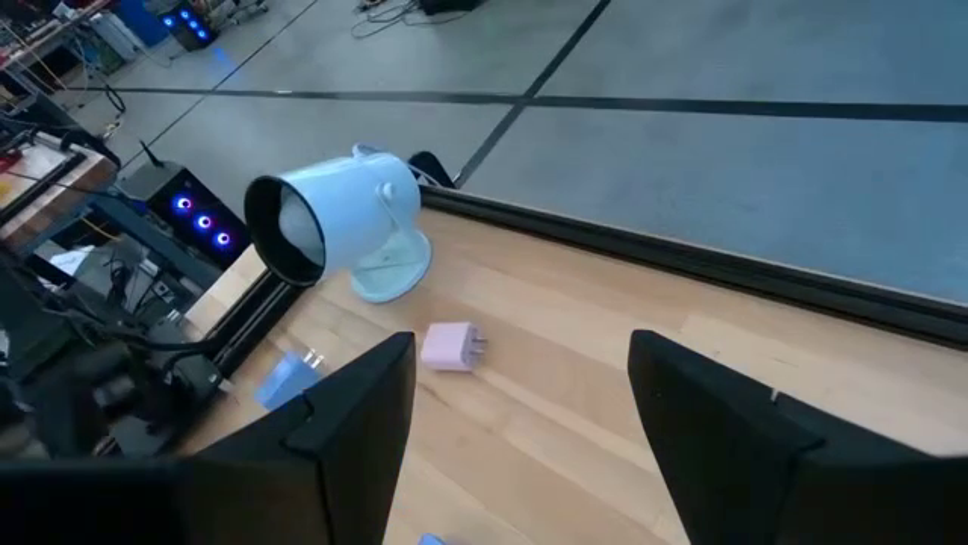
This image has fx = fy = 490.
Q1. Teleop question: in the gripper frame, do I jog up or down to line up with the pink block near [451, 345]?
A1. It's down.

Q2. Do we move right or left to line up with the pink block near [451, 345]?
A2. I'm going with left.

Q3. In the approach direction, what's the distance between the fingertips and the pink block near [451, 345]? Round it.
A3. Around 0.29 m forward.

